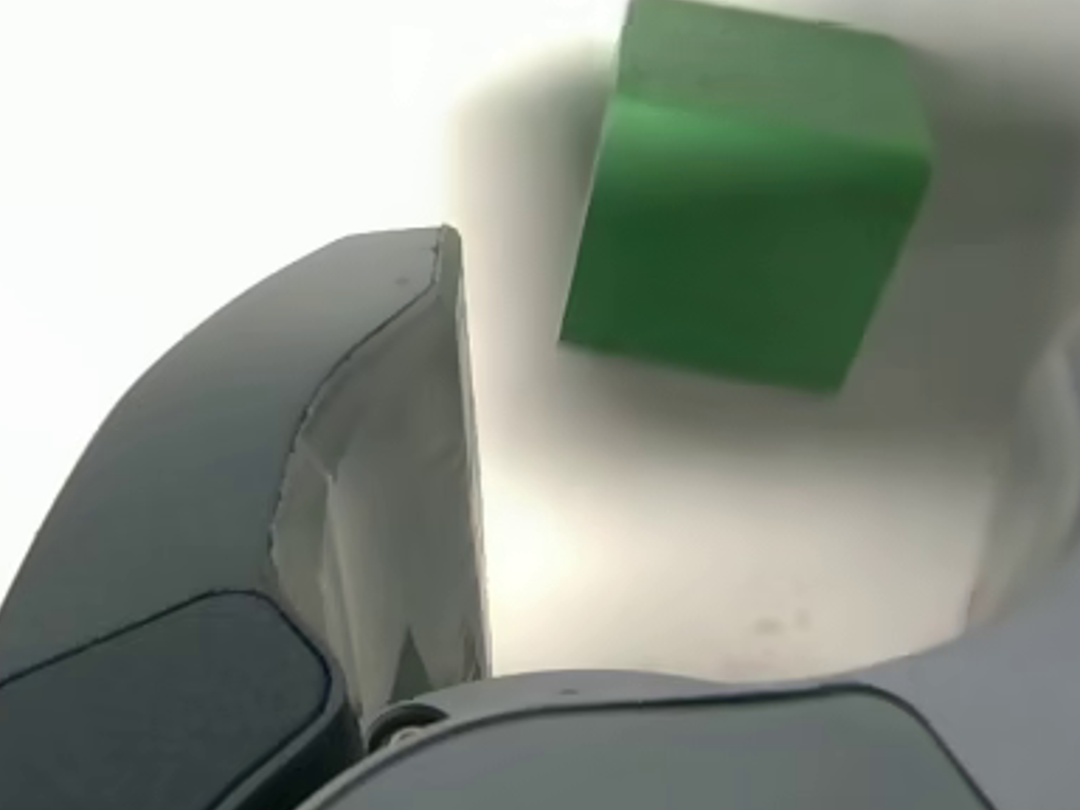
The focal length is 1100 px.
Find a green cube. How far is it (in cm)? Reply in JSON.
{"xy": [769, 158], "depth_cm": 13.4}
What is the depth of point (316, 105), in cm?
18.6
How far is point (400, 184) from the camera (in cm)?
19.2
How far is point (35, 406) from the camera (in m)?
0.242
